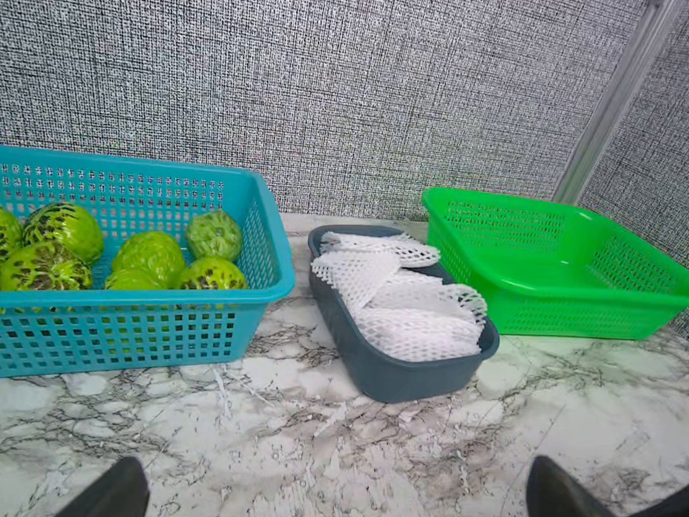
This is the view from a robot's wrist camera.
(1) Report the point-to-point distance between point [156, 193] and point [322, 148]. Answer in centimetres.
Solution: I get 30.1cm.
(2) between point [322, 148] and point [681, 512] which is further from camera
Solution: Point [322, 148] is further away.
(3) Please report the distance between the lens and point [15, 366]. Answer in centimetres.
Solution: Maybe 30.0cm.
(4) Estimate how far point [681, 512] lies from point [83, 376] in the physical scene. Answer in centimetres.
Solution: approx 41.6cm
